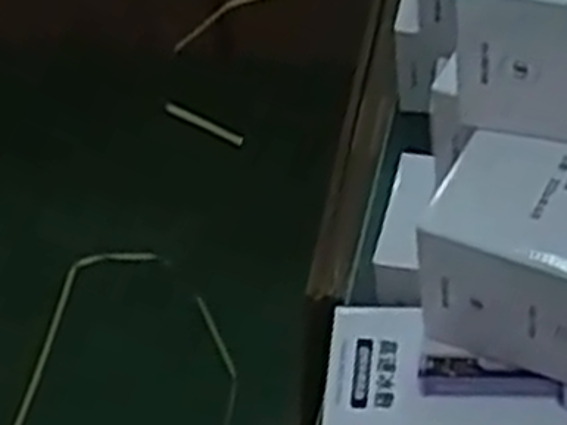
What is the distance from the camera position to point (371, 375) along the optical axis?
48.5cm

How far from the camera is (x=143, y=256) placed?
1.719 m

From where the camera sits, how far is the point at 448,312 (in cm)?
47.0

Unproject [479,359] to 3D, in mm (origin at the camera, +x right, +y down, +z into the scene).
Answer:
(81, 61, 476)

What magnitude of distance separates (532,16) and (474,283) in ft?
0.337

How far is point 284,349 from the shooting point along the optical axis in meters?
1.682

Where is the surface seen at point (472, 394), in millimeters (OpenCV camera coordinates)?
(77, 75, 468)

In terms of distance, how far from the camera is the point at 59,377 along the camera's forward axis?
1.868m

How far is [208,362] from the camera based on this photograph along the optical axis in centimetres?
174.9

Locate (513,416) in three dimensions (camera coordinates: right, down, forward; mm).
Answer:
(92, 82, 456)

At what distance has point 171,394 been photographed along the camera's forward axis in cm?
179.7

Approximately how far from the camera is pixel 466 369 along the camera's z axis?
477mm

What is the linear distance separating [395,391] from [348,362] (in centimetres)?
2.7

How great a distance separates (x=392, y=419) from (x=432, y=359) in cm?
3.4

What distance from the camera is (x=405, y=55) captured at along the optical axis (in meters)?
0.758
